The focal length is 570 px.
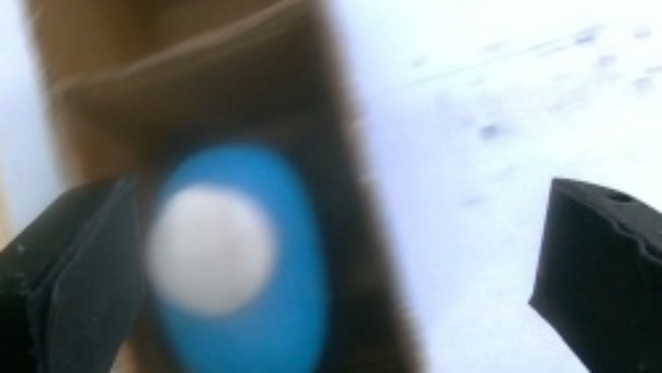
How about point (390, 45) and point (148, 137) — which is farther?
point (390, 45)

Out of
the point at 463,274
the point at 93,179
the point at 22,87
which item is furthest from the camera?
the point at 22,87

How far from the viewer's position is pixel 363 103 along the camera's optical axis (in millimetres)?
346

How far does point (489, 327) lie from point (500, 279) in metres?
0.027

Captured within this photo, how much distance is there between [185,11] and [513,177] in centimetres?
22.4

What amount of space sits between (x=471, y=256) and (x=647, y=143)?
0.384ft

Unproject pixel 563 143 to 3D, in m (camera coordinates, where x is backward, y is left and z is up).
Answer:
(-0.338, -0.132, 0.025)

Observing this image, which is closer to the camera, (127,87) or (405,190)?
(127,87)

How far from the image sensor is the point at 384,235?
338mm

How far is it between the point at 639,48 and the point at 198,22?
26.1cm

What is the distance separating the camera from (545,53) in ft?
1.127

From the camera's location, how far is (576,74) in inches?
13.45

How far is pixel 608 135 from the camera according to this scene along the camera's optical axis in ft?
1.107

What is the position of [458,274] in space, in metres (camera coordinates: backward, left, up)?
(-0.335, -0.072, -0.051)

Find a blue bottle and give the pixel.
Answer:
[245,269]

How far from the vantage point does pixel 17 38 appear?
1.216 ft

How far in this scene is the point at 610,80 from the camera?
1.116 feet

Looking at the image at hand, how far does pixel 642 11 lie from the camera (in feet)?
1.125
